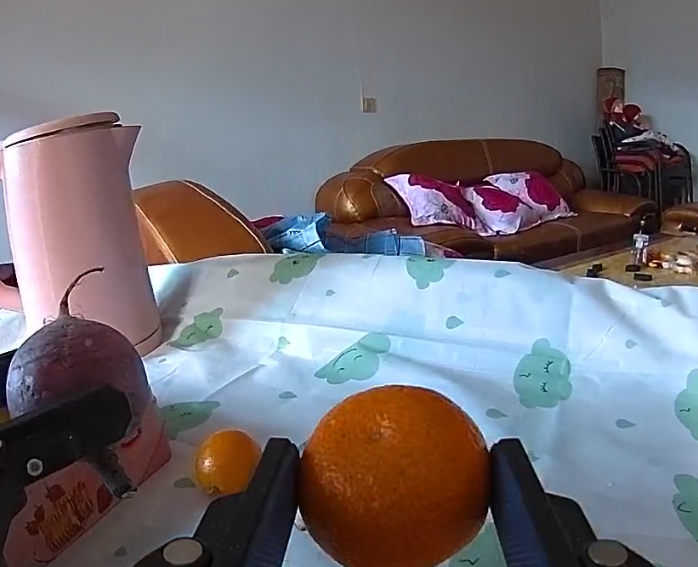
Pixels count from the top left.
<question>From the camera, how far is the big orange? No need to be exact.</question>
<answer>10 centimetres</answer>
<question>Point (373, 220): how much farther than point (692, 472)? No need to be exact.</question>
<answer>235 centimetres</answer>
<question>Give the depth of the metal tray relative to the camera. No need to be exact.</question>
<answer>Not visible</answer>
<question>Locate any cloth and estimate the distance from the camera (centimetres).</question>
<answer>(640, 413), 30 centimetres</answer>
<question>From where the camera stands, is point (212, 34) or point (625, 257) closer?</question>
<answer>Point (625, 257)</answer>
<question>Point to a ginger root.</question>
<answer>Not found</answer>
